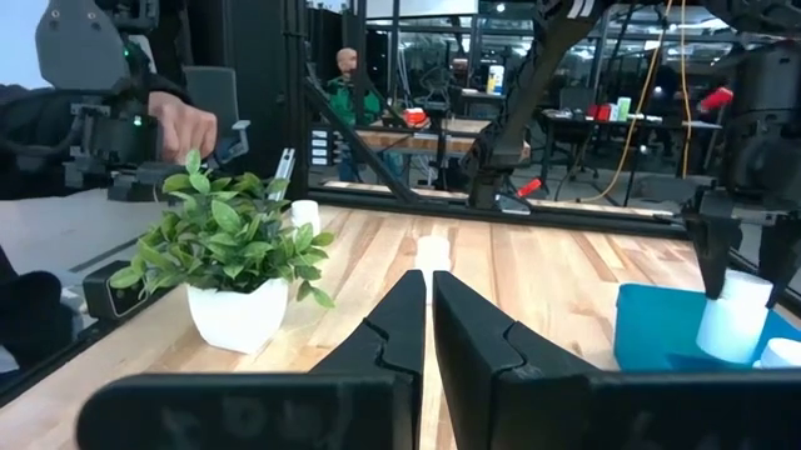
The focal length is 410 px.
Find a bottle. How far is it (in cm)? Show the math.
Position in the image: (735, 311)
Edges: (720, 357), (748, 274)
Size in pixels = sqrt((748 - 720)**2 + (357 - 274)**2) = 88 px
Actual size ~ 7.5 cm
Distance from the camera = focal length * actual size / size in pixels = 410 * 7.5 / 88 = 34.9 cm
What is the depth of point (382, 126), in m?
1.919
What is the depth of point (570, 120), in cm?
347.2
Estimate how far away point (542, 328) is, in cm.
43.3
